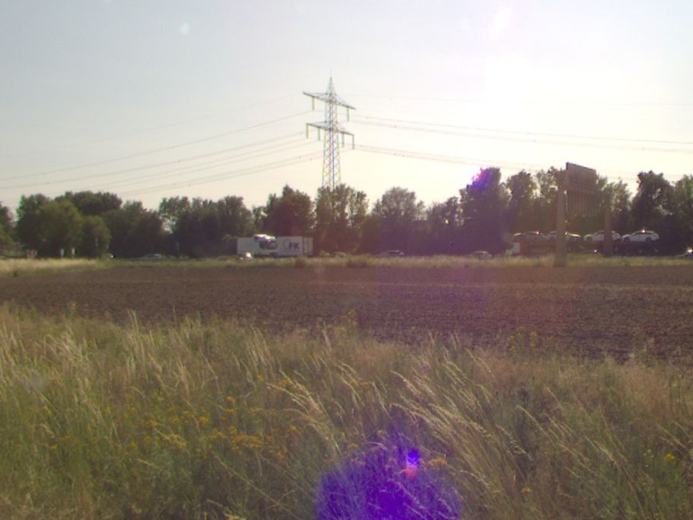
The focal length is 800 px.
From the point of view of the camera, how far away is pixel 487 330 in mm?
12273

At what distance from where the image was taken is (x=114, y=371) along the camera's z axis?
326 inches

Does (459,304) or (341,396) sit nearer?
(341,396)

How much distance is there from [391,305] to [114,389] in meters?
10.5

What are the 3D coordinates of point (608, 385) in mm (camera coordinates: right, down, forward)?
(2148, 992, 6327)

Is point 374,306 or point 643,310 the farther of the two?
point 374,306

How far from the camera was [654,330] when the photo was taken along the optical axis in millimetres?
11614

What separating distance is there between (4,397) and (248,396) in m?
1.97

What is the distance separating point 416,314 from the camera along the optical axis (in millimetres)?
14922

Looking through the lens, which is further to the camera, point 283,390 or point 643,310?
point 643,310

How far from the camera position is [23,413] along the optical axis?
7.03 m

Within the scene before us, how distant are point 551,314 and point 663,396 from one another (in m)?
9.36

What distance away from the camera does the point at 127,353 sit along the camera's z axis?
8.67 metres

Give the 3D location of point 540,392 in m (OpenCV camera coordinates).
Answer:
(1.57, 1.03, 6.28)

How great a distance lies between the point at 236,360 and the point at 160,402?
846mm

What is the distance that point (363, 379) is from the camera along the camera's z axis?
287 inches

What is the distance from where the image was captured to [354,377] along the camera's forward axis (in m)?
7.49

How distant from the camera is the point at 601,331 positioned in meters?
11.6

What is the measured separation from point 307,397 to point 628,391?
2.68m

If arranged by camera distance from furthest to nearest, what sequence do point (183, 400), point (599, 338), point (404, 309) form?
point (404, 309) > point (599, 338) > point (183, 400)

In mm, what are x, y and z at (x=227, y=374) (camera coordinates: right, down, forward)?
(-1168, 1109, 8204)

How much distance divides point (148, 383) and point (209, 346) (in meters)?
1.83

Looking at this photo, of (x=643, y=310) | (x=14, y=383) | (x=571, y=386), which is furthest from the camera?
(x=643, y=310)
